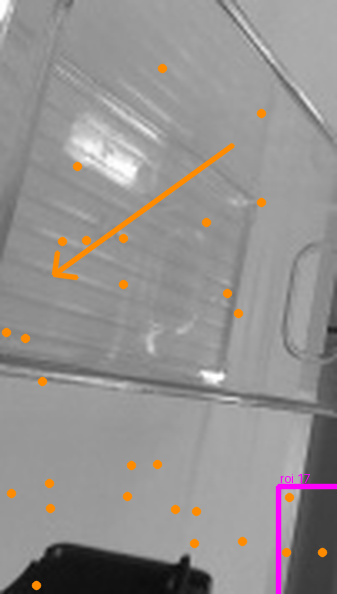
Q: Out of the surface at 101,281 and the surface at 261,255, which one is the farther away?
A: the surface at 261,255
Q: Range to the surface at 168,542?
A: around 34.5 cm
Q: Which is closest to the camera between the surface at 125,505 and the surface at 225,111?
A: the surface at 225,111
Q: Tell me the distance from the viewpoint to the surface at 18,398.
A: around 24.6 cm
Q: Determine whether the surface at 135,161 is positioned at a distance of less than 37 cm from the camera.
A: yes
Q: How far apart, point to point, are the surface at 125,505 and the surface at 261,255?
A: around 13.0 cm
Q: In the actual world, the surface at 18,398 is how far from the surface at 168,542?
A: around 13.1 cm
